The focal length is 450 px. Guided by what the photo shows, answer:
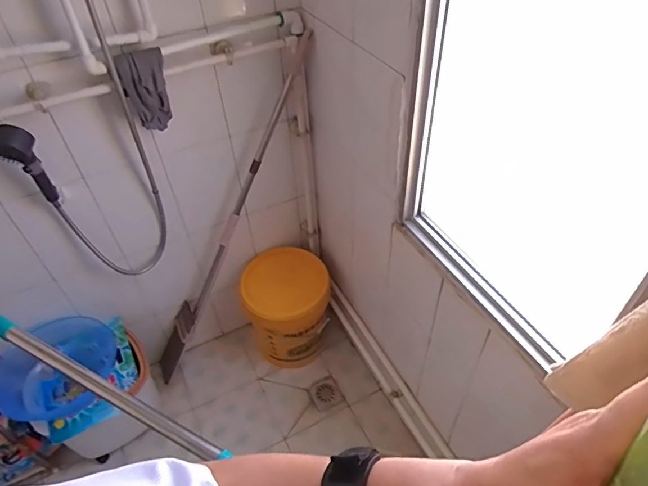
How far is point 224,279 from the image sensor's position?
1.513 meters

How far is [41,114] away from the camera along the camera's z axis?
852 mm

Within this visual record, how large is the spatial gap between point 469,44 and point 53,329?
1.284m

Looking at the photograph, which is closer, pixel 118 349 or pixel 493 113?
pixel 493 113

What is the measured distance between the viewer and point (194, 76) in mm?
1049

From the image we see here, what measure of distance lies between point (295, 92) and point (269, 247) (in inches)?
21.35

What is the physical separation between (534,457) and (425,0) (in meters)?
0.716

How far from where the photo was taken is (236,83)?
114.7 centimetres

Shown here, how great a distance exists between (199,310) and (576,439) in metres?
1.411

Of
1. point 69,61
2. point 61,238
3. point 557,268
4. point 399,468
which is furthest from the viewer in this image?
point 61,238

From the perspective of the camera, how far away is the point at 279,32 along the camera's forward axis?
3.650ft

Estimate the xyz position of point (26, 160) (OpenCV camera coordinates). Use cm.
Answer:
(-59.4, -16.4, 89.6)

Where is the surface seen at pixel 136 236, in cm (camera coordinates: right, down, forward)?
(-51.7, -1.8, 124.1)

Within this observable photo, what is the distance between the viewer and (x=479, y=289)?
109.9 centimetres

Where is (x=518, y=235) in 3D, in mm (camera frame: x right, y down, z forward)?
(440, -17, 1013)

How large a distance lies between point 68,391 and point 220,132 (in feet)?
2.730

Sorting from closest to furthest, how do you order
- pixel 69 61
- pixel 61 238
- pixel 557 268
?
pixel 69 61
pixel 557 268
pixel 61 238

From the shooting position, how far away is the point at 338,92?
4.064 feet

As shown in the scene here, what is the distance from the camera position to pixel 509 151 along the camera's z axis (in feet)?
3.059

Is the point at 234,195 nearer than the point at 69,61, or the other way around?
the point at 69,61

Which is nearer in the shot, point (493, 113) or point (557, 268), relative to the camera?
point (493, 113)

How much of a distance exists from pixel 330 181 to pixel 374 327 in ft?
1.630

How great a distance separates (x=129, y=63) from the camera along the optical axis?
35.97 inches
